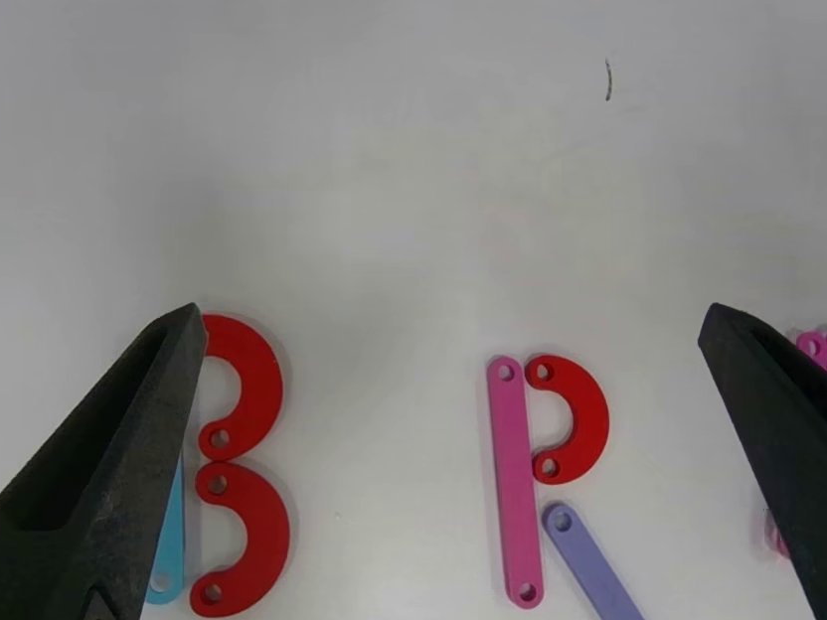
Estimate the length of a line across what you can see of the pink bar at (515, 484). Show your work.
Actual size ≈ 13.1 cm
Endpoints: (504, 356), (526, 608)
Size in the image = √((526 - 504)² + (608 - 356)²) = 253 px
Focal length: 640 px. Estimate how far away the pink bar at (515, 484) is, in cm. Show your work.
Depth = focal length · actual size / size in the image = 640 · 13.1 / 253 = 33.1 cm
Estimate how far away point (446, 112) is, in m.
0.367
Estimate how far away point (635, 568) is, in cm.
34.7
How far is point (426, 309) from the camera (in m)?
0.347
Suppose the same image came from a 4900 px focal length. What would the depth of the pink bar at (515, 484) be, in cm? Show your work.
Depth = focal length · actual size / size in the image = 4900 · 13.1 / 253 = 253.7 cm
